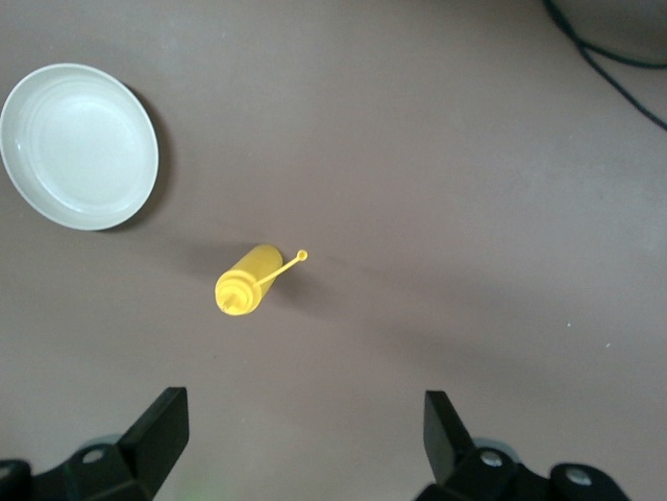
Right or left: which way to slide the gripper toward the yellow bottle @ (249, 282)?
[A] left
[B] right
A
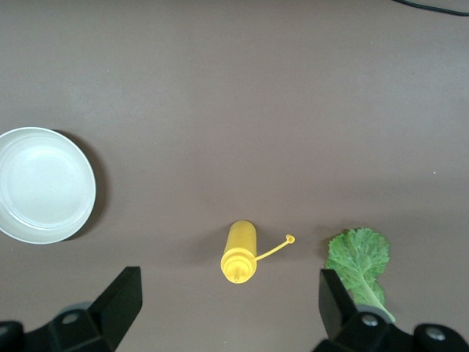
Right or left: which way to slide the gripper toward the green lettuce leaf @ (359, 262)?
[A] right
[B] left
A
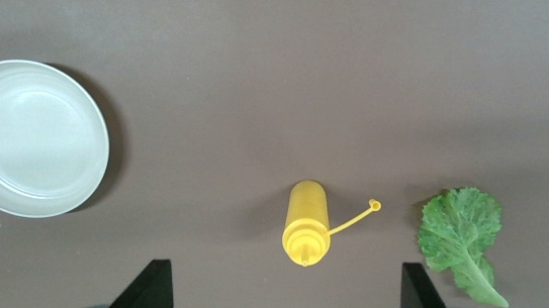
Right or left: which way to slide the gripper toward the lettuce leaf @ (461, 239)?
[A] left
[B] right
B
